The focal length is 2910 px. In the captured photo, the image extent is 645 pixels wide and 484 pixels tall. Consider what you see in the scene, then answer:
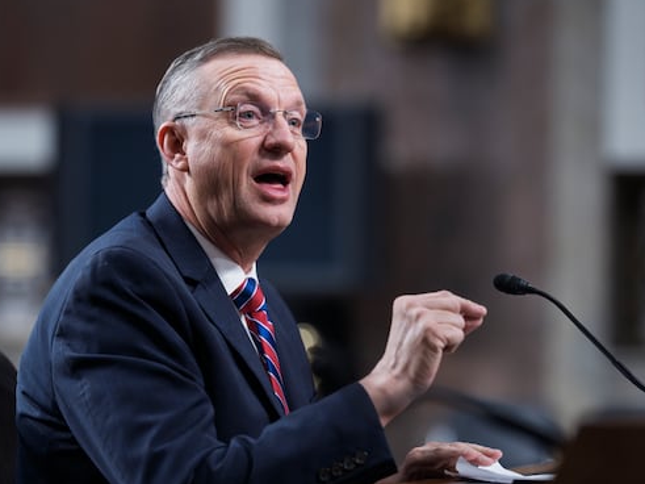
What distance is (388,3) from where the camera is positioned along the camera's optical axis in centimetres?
1636

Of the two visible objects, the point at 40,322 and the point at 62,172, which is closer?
the point at 40,322

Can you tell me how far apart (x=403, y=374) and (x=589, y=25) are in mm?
11251

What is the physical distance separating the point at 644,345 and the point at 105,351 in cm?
1153

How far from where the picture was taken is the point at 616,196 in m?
15.8

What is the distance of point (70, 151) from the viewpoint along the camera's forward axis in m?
16.2

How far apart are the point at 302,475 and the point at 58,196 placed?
12.0 meters

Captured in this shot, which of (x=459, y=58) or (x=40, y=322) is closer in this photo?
(x=40, y=322)

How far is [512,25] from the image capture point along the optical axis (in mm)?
16192

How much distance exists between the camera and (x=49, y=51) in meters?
18.2

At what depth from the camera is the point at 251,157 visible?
507cm

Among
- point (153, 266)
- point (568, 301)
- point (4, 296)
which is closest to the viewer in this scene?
point (153, 266)

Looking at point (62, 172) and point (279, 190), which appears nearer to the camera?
point (279, 190)

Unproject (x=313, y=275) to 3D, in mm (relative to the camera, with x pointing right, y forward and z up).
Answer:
(-50, 15703, -181)

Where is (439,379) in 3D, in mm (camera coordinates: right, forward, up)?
(667, 16578, -783)

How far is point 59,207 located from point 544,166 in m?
2.70

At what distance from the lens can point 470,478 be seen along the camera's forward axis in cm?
473

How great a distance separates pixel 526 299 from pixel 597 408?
109 centimetres

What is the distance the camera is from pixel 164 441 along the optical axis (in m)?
4.16

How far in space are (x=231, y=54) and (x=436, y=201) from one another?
11714mm

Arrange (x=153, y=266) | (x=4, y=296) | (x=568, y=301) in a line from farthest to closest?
(x=4, y=296) → (x=568, y=301) → (x=153, y=266)

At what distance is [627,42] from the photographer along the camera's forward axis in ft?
50.7

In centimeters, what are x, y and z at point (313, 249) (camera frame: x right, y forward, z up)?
(-5, 1578, -4)
